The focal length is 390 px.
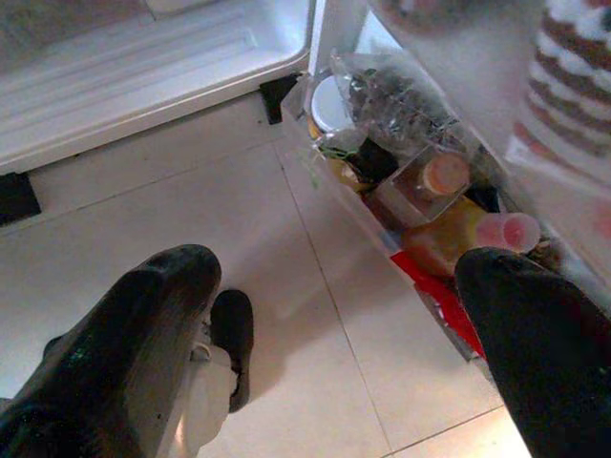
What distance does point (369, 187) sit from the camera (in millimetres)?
474

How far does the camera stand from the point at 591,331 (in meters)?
0.062

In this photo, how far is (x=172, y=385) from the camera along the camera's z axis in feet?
0.255

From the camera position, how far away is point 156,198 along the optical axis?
659 millimetres

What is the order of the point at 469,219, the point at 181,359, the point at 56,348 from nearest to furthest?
1. the point at 56,348
2. the point at 181,359
3. the point at 469,219

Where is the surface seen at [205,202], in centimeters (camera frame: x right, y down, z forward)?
(-17.4, -4.1, 66.5)

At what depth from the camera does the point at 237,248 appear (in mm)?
666

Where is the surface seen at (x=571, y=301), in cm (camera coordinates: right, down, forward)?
(4.7, 1.3, 6.9)

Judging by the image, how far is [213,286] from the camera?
0.101 meters

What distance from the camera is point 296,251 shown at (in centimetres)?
66.9

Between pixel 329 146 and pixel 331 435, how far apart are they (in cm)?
47.8

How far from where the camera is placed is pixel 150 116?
2.115ft

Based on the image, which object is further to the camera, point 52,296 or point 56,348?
point 52,296

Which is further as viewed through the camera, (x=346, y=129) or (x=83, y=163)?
(x=83, y=163)

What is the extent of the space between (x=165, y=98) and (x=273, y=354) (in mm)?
455

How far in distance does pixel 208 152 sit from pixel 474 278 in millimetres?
625

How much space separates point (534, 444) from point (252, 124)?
0.650 metres

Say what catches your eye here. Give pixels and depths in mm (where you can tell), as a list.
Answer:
- bottom door bin (401, 143)
- tiled floor (285, 239): 670 mm
